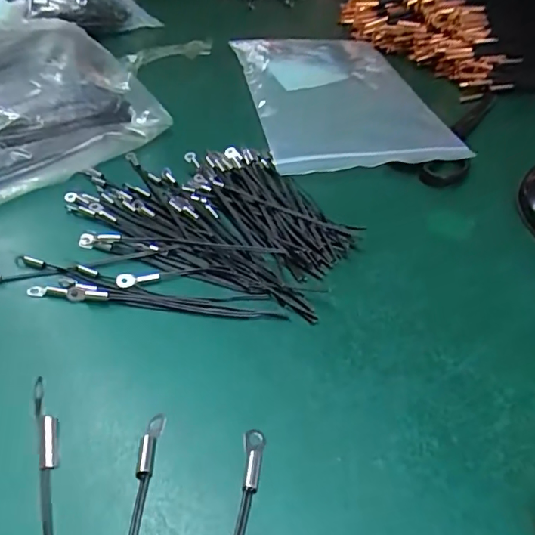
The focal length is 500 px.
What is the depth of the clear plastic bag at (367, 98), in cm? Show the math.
Endpoints: (229, 41), (475, 155)
Real size ≈ 24.6 cm
Apparent size = √((475 - 229)² + (155 - 41)²) = 271 px
Distance from the camera = focal length · real size / apparent size = 500 · 24.6 / 271 = 45.4 cm
